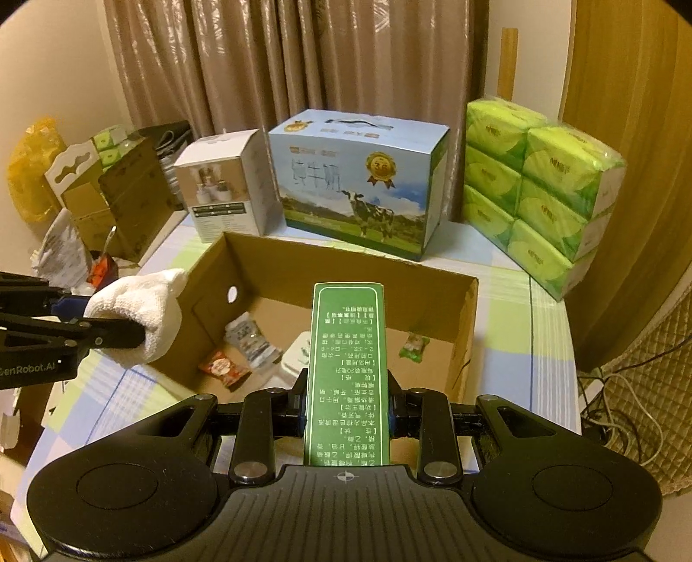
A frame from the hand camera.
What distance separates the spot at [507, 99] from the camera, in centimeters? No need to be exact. 65
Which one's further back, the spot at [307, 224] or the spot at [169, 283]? spot at [307, 224]
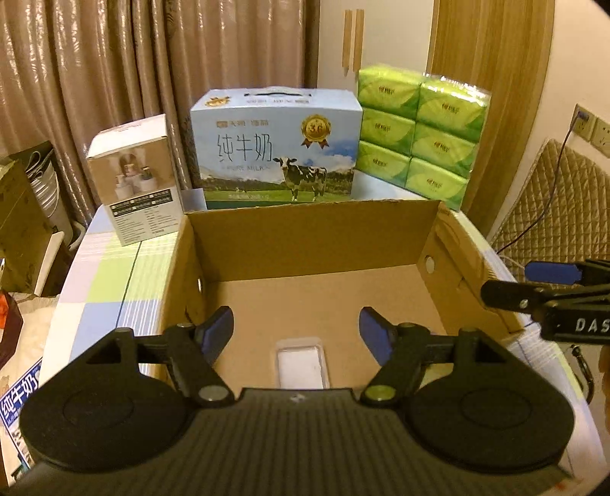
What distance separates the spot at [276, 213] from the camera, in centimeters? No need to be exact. 33
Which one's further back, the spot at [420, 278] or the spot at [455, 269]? spot at [420, 278]
